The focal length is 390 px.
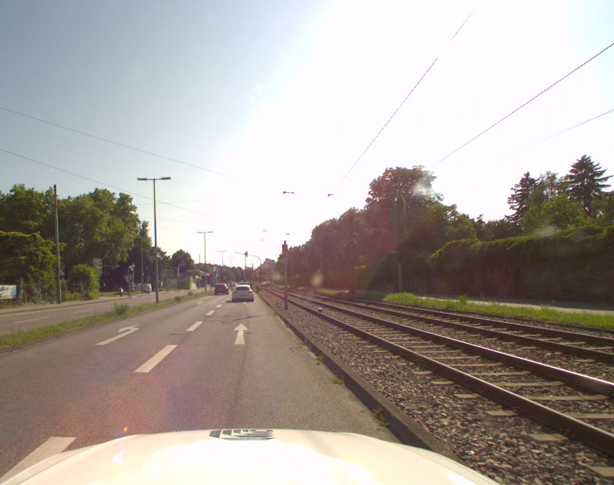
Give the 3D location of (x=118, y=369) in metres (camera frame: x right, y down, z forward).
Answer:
(-3.36, 2.22, 6.26)

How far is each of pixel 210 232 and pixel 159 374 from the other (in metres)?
49.0

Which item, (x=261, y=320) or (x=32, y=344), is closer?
(x=32, y=344)

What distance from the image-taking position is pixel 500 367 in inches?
277

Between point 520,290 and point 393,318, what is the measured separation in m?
11.3

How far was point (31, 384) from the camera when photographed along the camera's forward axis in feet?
17.0

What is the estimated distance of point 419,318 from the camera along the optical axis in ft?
48.3

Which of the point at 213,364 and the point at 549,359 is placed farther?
the point at 549,359

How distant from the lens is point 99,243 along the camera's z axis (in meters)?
65.4

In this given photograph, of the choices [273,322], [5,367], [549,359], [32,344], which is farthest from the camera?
[273,322]

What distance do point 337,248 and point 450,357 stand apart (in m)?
63.2

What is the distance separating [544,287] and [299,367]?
18963 millimetres

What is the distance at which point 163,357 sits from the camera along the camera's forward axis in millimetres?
7564

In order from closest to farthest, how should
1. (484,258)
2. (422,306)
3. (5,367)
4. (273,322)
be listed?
(5,367) < (273,322) < (422,306) < (484,258)

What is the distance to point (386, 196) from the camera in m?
46.1

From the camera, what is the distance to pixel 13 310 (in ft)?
79.2

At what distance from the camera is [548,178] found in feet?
179

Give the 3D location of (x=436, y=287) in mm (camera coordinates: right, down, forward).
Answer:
(9617, 3613, 32393)

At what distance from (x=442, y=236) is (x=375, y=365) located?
1314 inches

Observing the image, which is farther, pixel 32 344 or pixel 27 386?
pixel 32 344

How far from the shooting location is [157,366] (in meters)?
6.63

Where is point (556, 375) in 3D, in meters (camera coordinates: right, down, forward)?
(3.55, 1.95, 6.30)

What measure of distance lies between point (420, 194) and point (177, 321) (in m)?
38.1
